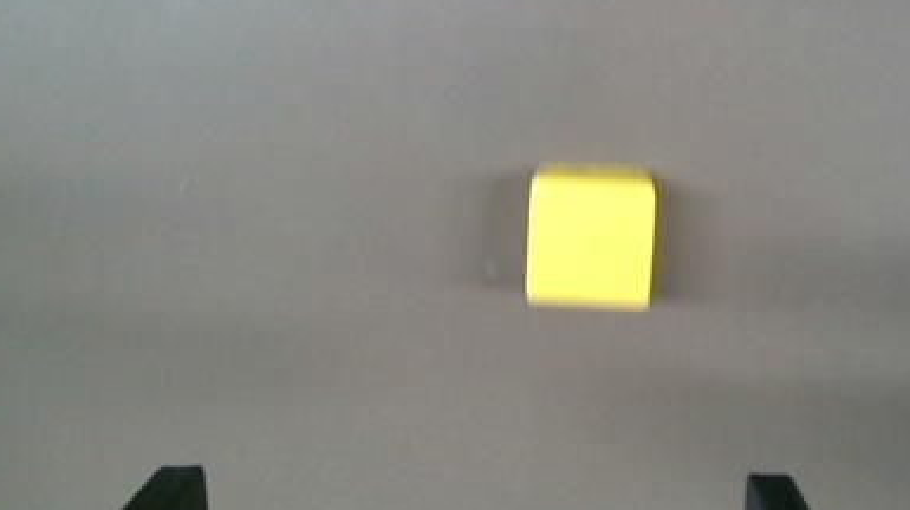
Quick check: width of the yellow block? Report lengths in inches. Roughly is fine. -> 2 inches.
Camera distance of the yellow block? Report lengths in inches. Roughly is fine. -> 14 inches.
